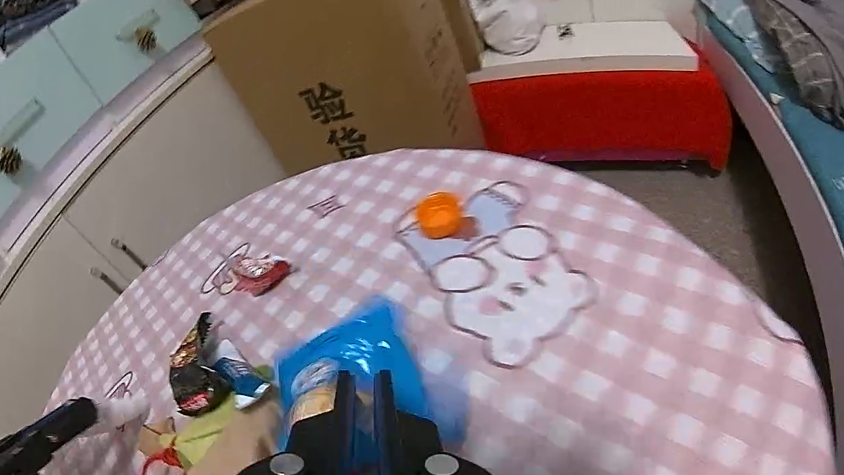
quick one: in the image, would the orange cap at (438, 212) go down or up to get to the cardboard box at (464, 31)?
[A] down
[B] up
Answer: B
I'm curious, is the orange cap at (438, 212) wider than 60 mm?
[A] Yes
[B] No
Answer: B
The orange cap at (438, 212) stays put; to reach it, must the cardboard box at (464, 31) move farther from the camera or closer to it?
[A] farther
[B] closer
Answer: B
